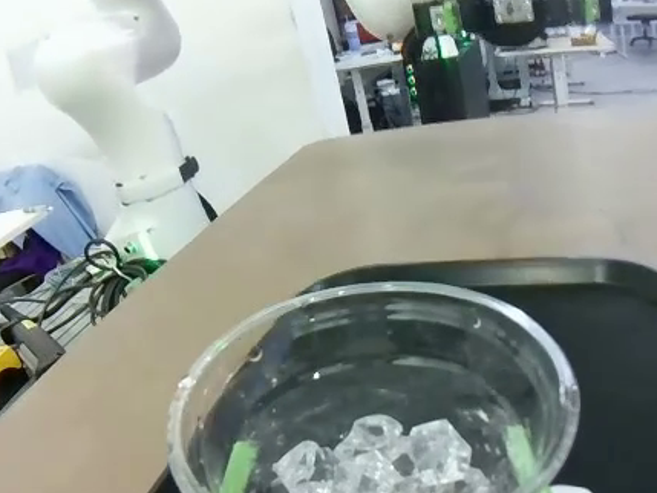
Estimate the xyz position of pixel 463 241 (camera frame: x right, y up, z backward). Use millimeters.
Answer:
(104, 5, -424)

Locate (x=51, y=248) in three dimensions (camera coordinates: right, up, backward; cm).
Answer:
(-116.8, 0.4, -216.2)

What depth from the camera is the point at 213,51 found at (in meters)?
1.784

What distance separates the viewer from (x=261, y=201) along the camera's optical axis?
0.657 meters

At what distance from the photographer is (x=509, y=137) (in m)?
0.646

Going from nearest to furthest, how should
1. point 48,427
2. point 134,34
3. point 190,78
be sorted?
point 48,427 < point 134,34 < point 190,78

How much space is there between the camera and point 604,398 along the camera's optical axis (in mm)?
232

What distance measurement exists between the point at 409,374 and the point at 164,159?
0.669 metres

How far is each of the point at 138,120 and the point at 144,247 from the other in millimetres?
178

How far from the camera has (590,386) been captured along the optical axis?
24.2 cm

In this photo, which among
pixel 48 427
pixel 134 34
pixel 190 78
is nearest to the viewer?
pixel 48 427

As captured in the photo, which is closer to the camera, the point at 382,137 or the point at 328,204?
the point at 328,204

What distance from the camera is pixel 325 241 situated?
49.6 centimetres

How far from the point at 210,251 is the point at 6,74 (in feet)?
7.440

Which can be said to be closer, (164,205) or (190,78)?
(164,205)

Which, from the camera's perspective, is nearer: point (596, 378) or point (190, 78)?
point (596, 378)

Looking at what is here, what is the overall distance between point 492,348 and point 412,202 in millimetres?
390

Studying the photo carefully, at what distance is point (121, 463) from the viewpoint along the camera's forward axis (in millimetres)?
284

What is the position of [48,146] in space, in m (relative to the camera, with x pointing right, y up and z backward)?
(-1.260, 0.468, -2.283)

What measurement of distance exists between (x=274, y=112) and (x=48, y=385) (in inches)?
61.12

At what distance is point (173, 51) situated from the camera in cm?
77.6

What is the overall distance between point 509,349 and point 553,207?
1.103ft

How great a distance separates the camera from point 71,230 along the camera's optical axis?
2.227 metres
